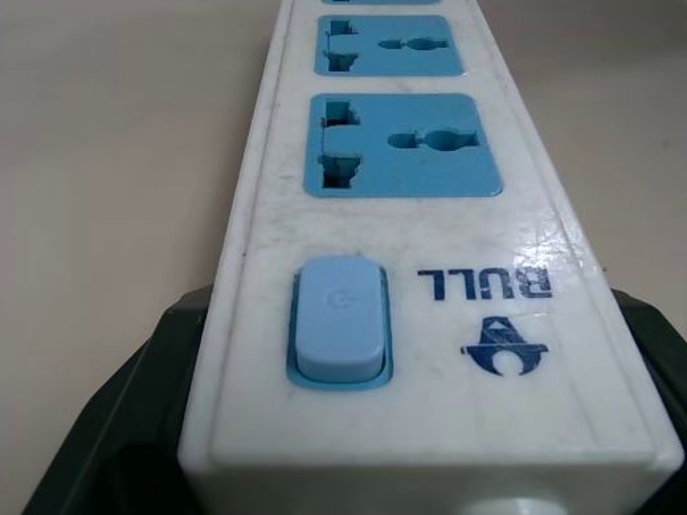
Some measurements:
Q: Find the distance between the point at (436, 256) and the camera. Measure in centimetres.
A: 7.5 cm.
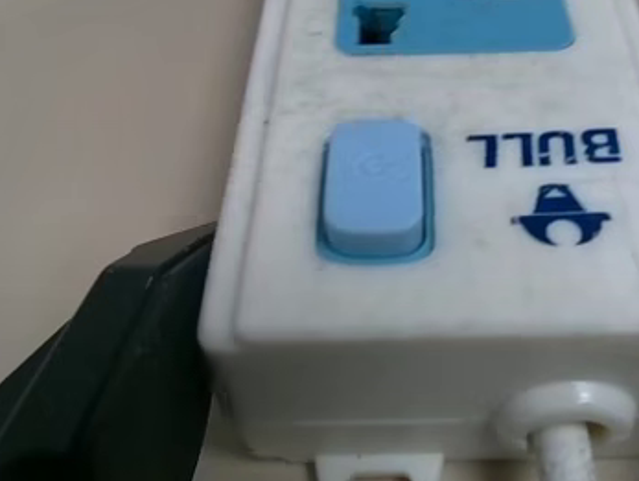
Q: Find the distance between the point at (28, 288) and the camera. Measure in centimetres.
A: 11.5 cm.
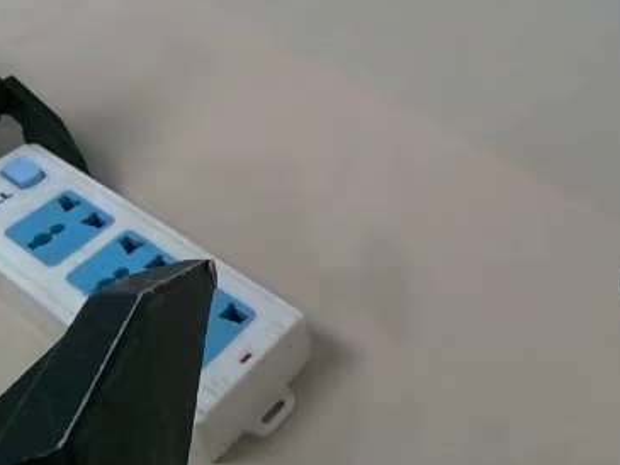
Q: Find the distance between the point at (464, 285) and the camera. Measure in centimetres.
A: 29.5 cm.
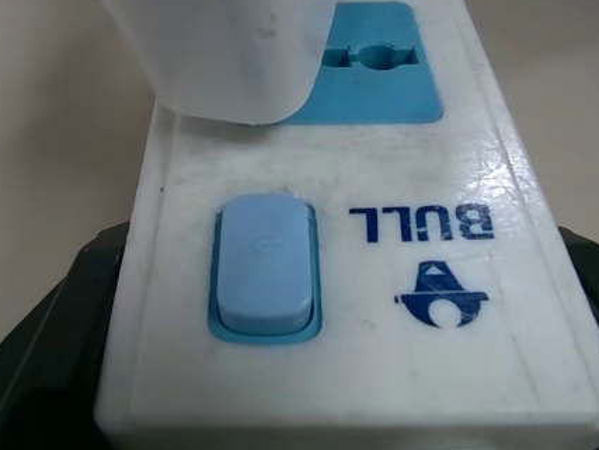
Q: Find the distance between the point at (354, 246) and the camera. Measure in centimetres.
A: 6.9 cm.
